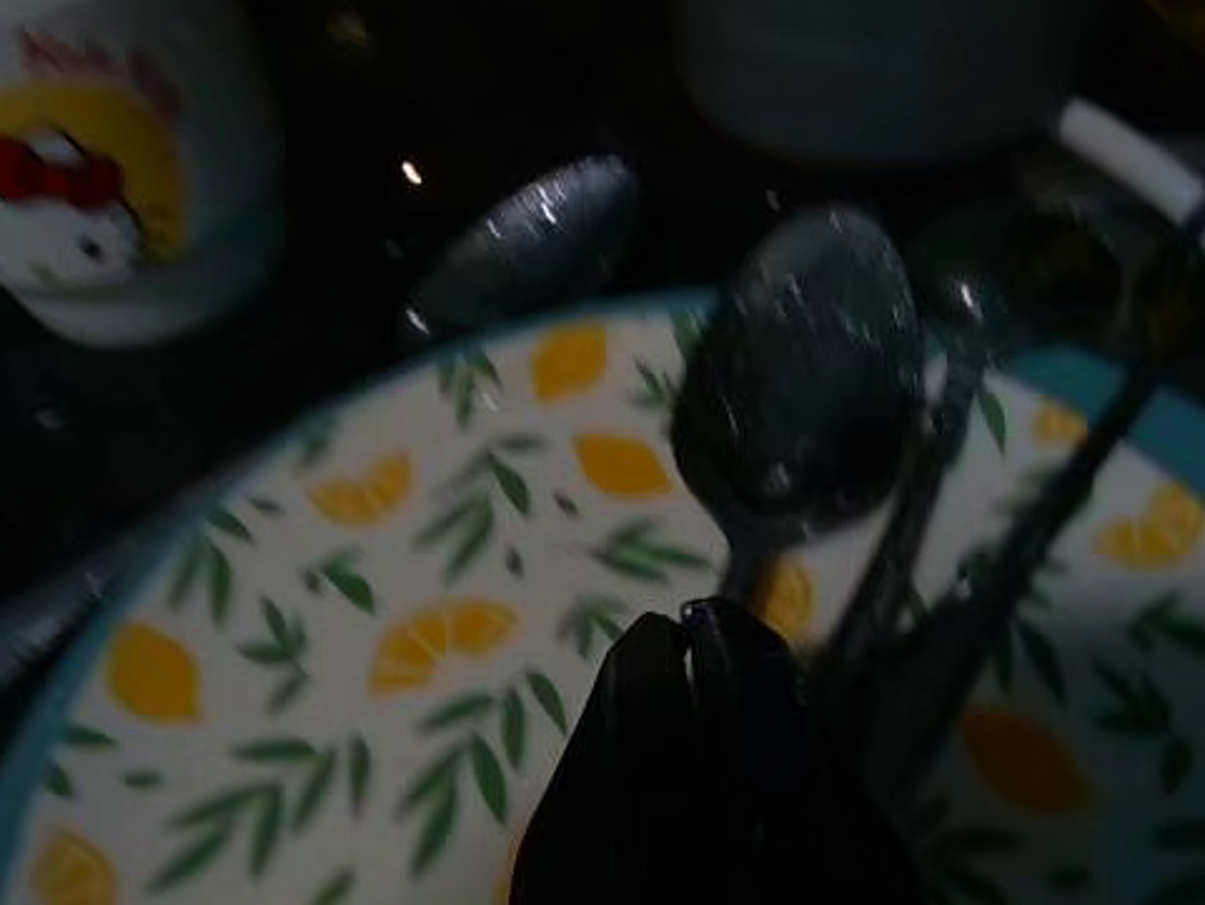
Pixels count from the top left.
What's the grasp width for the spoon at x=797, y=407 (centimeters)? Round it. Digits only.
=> 4
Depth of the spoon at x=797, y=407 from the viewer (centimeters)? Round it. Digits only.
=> 17
